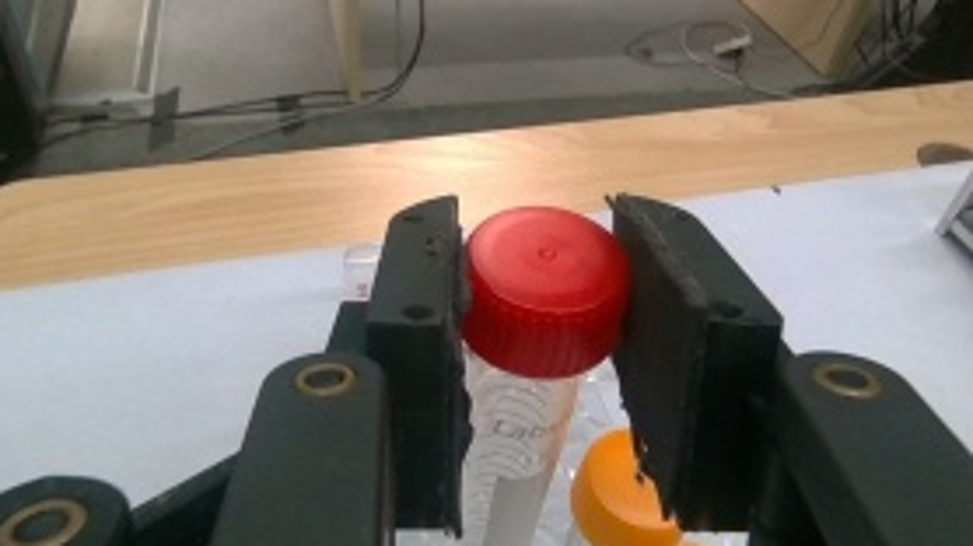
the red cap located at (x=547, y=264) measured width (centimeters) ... 1.9
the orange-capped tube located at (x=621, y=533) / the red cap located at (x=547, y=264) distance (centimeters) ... 5.5
